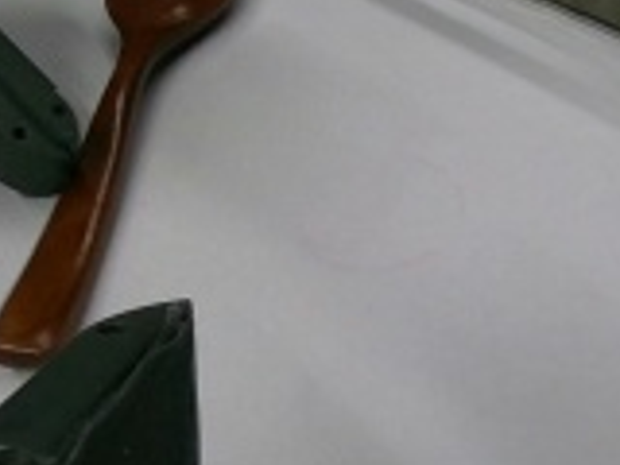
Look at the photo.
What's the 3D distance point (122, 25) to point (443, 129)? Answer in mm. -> 109
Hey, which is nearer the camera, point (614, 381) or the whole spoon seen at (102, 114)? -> point (614, 381)
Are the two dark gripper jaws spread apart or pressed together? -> Spread apart
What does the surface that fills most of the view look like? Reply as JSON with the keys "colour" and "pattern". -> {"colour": "white", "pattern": "mostly plain"}
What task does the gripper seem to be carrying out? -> Picking up or placing a spoon
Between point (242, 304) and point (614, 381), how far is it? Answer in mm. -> 80
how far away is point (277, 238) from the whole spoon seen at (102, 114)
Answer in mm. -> 70
